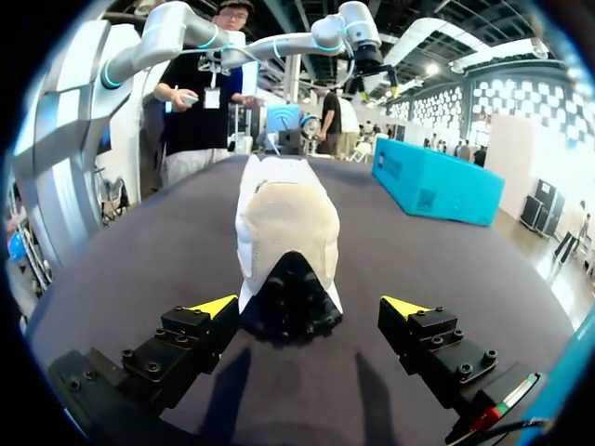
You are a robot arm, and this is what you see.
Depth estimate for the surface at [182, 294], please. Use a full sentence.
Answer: From the lens, the surface at [182, 294] is about 16.6 centimeters away.
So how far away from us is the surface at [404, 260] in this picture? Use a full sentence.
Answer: The surface at [404, 260] lies at roughly 24.4 centimeters from the camera.
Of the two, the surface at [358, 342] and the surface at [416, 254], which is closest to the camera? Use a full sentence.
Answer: Between the surface at [358, 342] and the surface at [416, 254], the lens is nearest to the surface at [358, 342].
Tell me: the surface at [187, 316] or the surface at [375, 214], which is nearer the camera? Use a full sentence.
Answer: Of the surface at [187, 316] and the surface at [375, 214], the camera is closer to the surface at [187, 316].
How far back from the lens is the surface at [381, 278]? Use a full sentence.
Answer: From the viewpoint of this photo, the surface at [381, 278] is 21.3 centimeters away.
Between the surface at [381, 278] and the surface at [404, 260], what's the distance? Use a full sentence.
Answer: The 3D distance between the surface at [381, 278] and the surface at [404, 260] comes to 5.8 centimeters.
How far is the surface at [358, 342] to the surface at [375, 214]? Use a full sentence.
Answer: In the real scene, the surface at [358, 342] and the surface at [375, 214] are separated by 27.1 centimeters, point to point.
